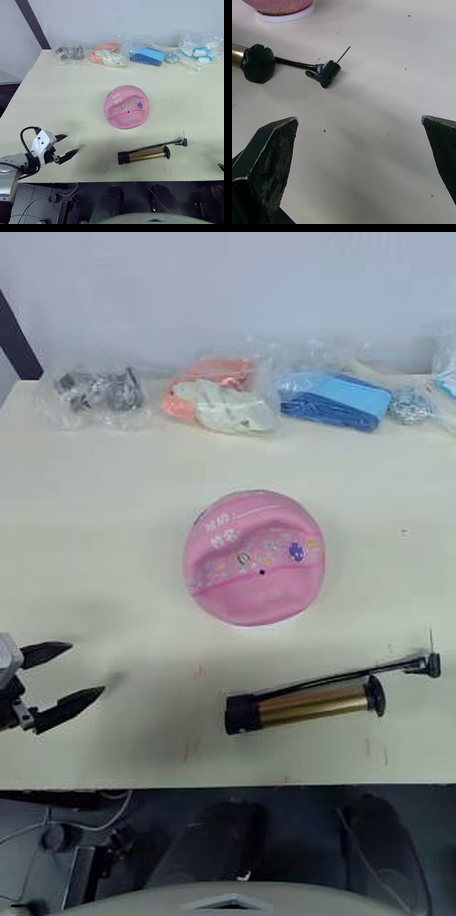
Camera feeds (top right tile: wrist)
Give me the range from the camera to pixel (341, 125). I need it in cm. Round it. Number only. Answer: 18
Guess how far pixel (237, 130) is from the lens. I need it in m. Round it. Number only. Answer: 0.19
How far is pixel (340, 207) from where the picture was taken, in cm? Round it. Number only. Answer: 13
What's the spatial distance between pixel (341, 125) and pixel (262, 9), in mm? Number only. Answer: 276
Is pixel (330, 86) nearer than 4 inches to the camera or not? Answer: No.
